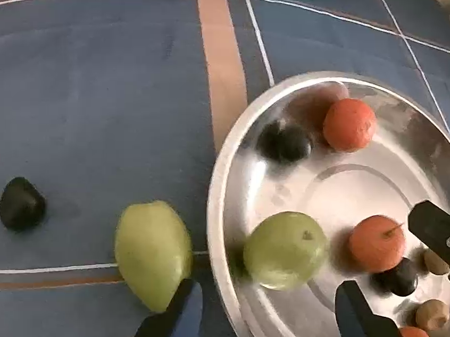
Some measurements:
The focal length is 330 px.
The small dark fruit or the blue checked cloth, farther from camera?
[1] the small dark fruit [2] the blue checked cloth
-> [2] the blue checked cloth
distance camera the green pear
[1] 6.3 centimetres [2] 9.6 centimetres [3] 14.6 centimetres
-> [3] 14.6 centimetres
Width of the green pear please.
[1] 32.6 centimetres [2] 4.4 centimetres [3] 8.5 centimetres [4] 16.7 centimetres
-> [2] 4.4 centimetres
